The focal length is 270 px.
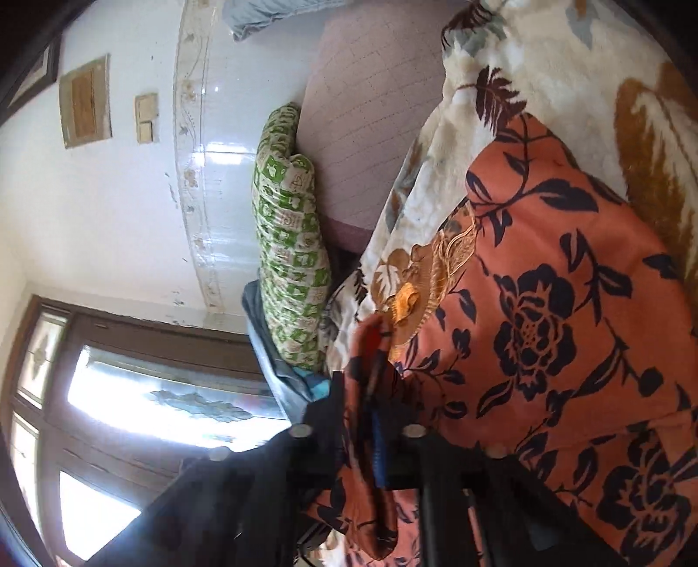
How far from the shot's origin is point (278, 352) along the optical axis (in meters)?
0.673

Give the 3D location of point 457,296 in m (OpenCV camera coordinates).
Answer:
(0.085, -0.009, 0.208)

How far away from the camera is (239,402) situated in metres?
1.121

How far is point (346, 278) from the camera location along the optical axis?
58.4 centimetres

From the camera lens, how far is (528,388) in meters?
0.129

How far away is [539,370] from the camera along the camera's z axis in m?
0.121

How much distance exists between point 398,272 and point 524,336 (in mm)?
248

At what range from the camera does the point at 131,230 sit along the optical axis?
80.6 cm

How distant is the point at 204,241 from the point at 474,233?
39.27 inches

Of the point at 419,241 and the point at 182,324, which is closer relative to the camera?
the point at 419,241

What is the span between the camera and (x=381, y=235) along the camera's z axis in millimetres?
411

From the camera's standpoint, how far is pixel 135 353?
3.463 feet

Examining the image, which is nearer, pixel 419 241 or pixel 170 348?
pixel 419 241

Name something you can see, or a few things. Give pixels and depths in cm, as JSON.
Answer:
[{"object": "garment", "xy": [545, 327], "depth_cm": 11.7}, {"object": "green checked pillow", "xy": [288, 244], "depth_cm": 46.1}, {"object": "blue sweater", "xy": [271, 371], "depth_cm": 66.4}]

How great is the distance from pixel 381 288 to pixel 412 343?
15.5 cm

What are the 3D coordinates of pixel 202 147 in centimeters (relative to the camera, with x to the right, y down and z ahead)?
(-44.7, -47.2, 59.6)

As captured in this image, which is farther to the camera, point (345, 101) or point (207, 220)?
point (207, 220)

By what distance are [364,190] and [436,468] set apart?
0.434 metres
